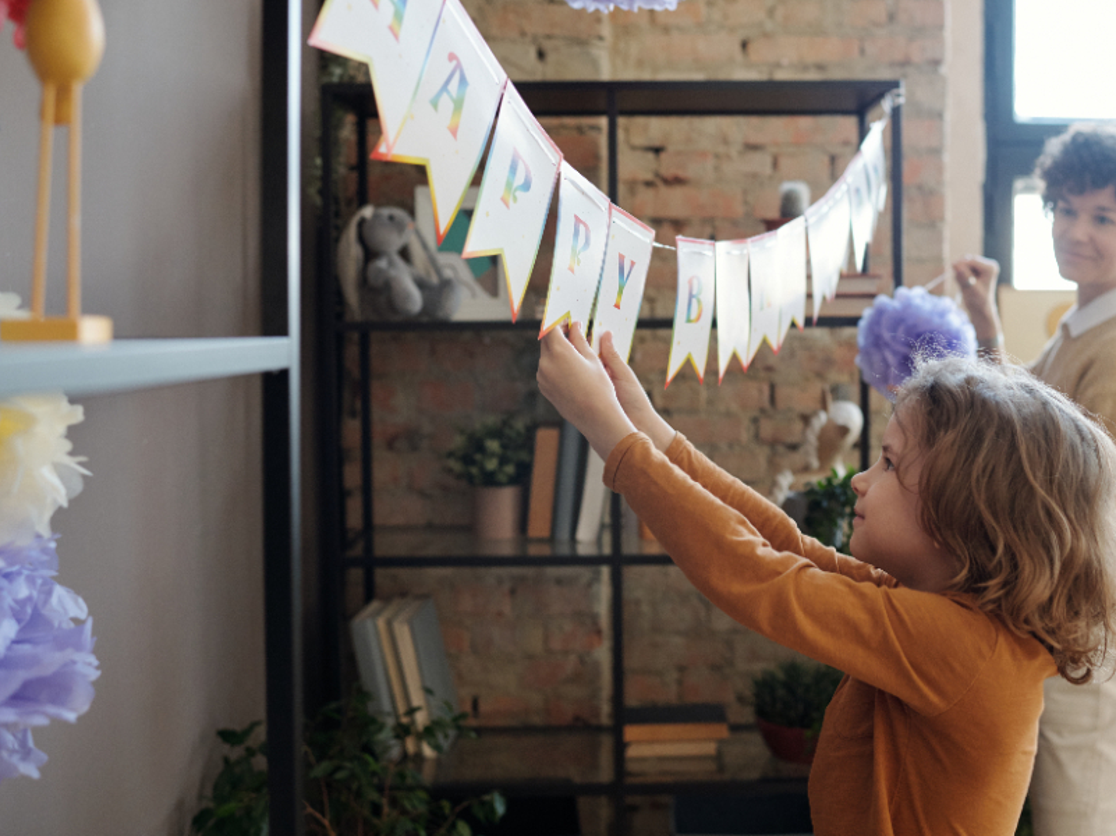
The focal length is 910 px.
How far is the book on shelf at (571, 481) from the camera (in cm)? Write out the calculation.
Opposite edges: (575, 427), (563, 542)
Real size ≈ 25.0 cm
Size in the image = sqrt((575 - 563)^2 + (542 - 427)^2) = 116 px
Depth = focal length * real size / size in the image = 910 * 25.0 / 116 = 196.1 cm
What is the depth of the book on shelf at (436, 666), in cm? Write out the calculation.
Opposite edges: (421, 600), (445, 713)
Real size ≈ 25.4 cm
Size in the image = sqrt((445 - 421)^2 + (713 - 600)^2) = 116 px
Depth = focal length * real size / size in the image = 910 * 25.4 / 116 = 199.3 cm
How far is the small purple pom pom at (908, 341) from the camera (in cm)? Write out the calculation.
Opposite edges: (859, 367), (964, 312)
Real size ≈ 20.4 cm
Size in the image = sqrt((964 - 859)^2 + (367 - 312)^2) = 119 px
Depth = focal length * real size / size in the image = 910 * 20.4 / 119 = 156.0 cm
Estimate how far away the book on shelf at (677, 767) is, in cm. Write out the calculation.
Opposite edges: (625, 769), (719, 767)
Real size ≈ 19.4 cm
Size in the image = sqrt((719 - 625)^2 + (769 - 767)^2) = 94 px
Depth = focal length * real size / size in the image = 910 * 19.4 / 94 = 187.8 cm
